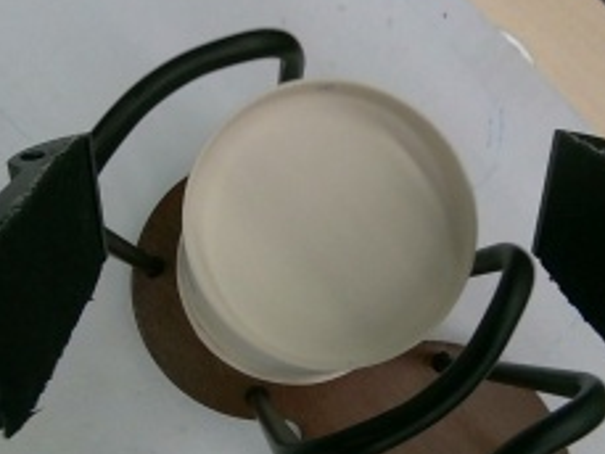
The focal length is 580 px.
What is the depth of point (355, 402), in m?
0.22
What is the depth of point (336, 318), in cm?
10.1
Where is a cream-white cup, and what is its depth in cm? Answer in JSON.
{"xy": [328, 238], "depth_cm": 10.4}
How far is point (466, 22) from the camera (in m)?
0.27
